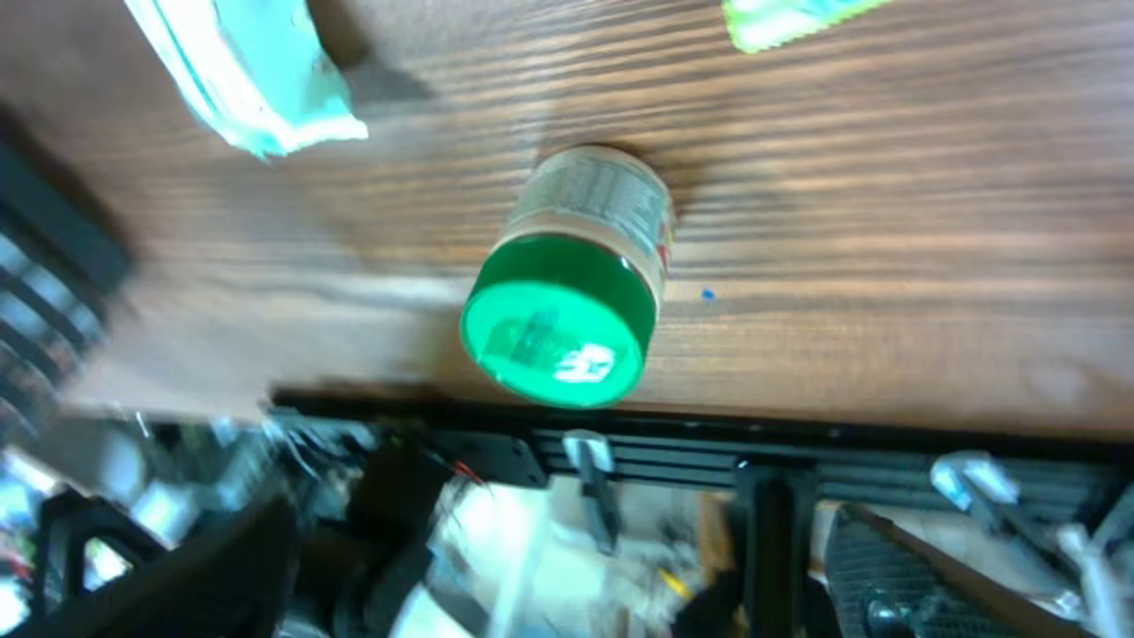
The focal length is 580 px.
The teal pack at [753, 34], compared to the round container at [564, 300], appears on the right side in the image.
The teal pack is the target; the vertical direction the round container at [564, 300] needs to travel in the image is up.
